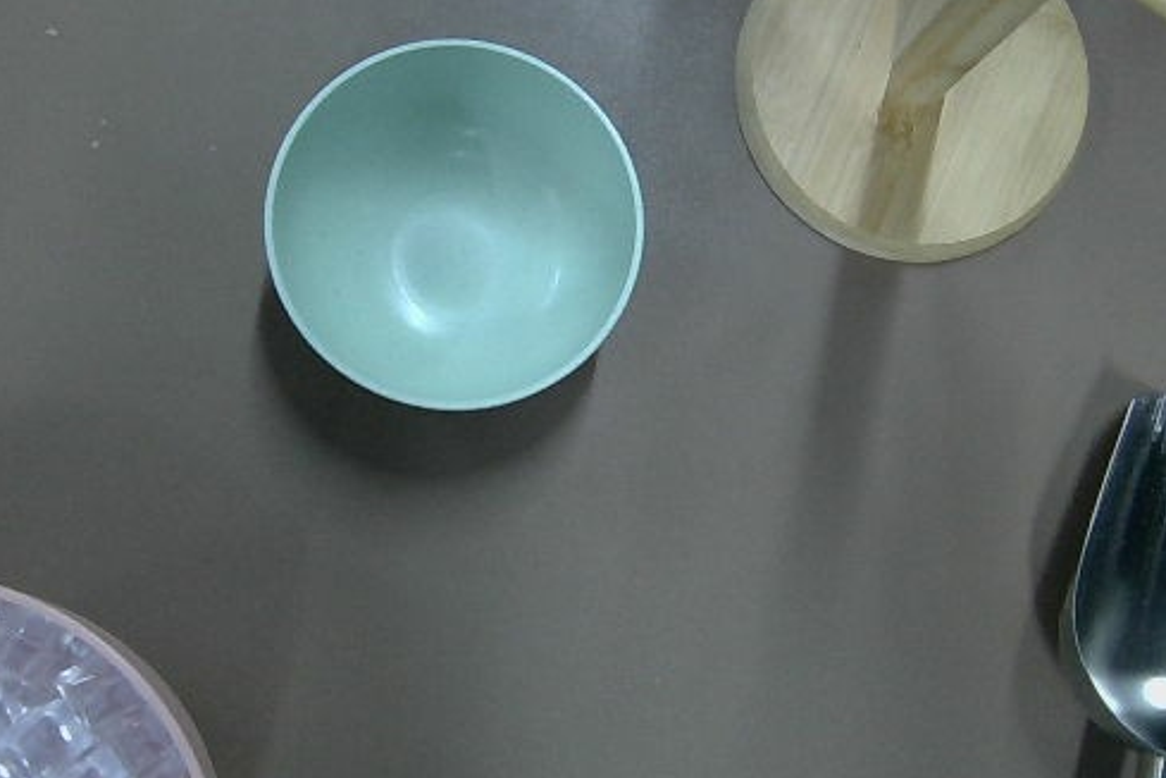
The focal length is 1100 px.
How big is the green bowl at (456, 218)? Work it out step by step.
Real span ≈ 13.4 cm
Opposite edges: (265, 225), (642, 225)
Span in pixels = 642 - 265 = 377 px
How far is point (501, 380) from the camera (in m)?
0.409
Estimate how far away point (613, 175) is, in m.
0.404
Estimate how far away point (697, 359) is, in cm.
45.0
